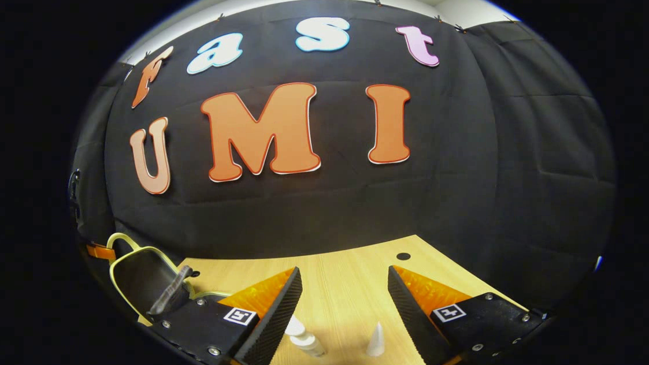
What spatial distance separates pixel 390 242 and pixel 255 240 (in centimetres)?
52.7

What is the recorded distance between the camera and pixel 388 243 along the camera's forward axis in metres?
0.678

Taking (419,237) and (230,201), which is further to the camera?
(419,237)

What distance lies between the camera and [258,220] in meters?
0.587

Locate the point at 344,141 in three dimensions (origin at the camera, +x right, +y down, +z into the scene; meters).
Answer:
(0.059, -0.141, 0.542)

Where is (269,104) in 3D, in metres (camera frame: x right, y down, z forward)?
(-0.162, -0.252, 0.472)

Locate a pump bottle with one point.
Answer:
(307,343)

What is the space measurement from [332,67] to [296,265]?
765mm

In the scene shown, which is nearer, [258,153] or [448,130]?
[258,153]

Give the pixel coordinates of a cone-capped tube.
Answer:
(376, 341)

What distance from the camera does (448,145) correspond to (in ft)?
1.980

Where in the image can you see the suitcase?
(141, 279)

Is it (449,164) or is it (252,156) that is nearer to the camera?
(252,156)

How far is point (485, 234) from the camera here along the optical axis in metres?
0.552

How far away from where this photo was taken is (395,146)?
1.875 ft

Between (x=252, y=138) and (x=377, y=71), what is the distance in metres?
0.462

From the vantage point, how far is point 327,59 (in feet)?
1.497

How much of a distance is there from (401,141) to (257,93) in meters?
0.489

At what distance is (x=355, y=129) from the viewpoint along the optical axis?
53.5 cm

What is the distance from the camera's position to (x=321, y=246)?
65.5cm
